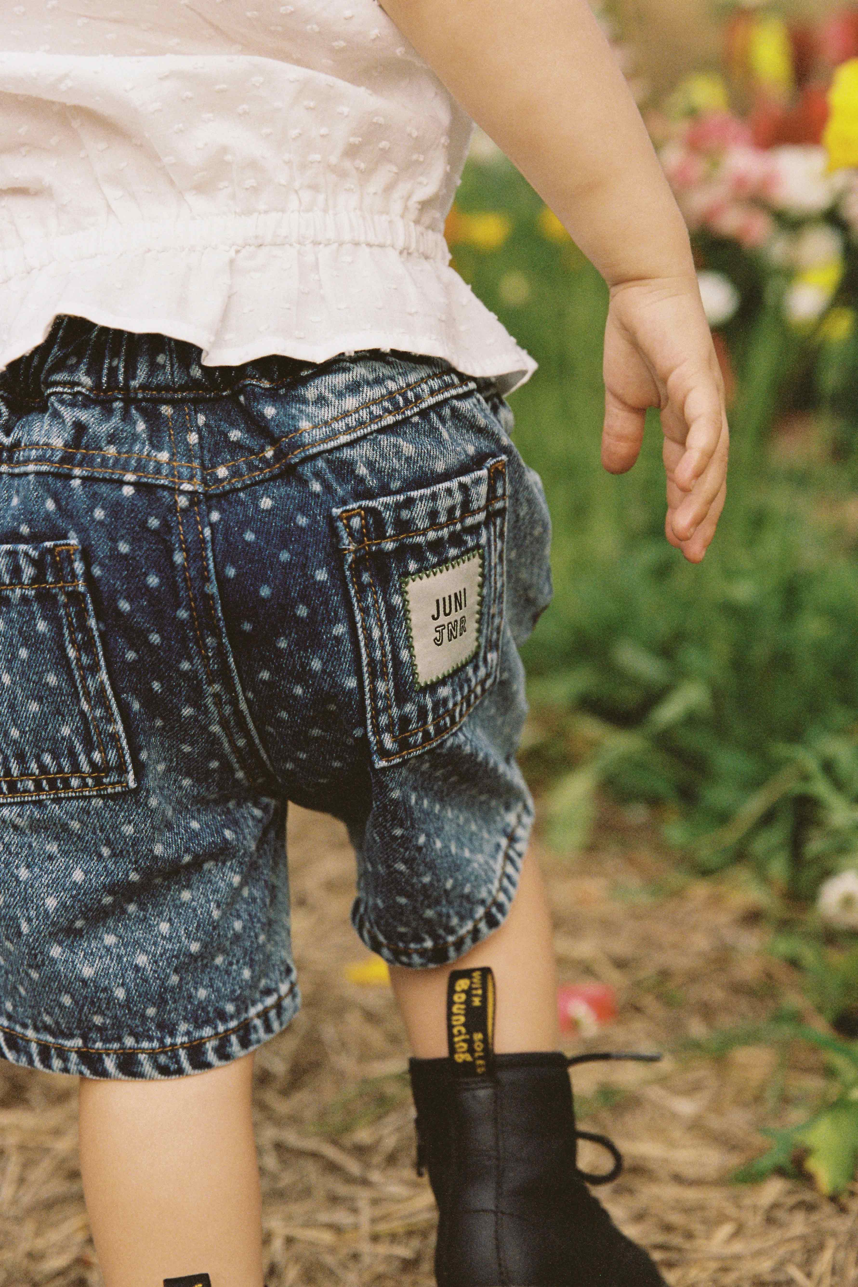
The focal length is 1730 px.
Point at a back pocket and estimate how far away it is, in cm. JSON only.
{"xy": [426, 605], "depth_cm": 56.1}
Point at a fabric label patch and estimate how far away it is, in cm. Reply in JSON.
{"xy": [444, 617], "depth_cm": 56.9}
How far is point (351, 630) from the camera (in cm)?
55.1
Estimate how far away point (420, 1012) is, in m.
0.658
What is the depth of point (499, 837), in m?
0.644
